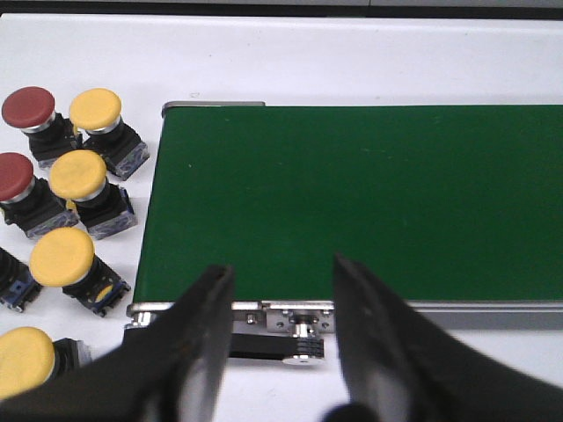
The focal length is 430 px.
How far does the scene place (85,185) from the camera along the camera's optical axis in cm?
29.4

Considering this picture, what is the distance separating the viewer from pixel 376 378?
0.086 m

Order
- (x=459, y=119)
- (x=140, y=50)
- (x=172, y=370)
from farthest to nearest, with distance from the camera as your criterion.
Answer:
(x=140, y=50), (x=459, y=119), (x=172, y=370)

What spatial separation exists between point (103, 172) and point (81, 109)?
0.195ft

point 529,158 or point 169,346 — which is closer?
point 169,346

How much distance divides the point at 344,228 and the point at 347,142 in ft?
0.224

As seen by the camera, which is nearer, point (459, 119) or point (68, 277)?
point (68, 277)

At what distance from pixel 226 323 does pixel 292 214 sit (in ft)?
0.594

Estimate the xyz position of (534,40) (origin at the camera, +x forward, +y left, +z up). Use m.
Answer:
(0.465, -0.269, 0.162)

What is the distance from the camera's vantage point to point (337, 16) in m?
0.488

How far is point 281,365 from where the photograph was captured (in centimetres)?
30.8

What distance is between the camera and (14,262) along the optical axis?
308 millimetres

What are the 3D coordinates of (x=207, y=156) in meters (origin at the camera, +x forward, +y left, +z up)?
(0.310, 0.054, 0.025)

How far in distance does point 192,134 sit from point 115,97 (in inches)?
2.69

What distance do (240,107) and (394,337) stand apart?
10.72 inches

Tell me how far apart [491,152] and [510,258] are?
0.262ft

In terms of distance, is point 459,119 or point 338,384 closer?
point 338,384

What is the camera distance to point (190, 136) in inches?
12.52

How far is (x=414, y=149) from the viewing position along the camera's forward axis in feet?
1.021

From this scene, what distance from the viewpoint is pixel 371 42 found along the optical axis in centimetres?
46.5

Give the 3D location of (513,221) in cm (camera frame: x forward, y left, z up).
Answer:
(28.3, -15.0, -2.0)

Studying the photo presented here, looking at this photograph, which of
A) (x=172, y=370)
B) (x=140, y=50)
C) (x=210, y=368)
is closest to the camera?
(x=172, y=370)

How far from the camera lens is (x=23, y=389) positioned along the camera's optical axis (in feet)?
0.762
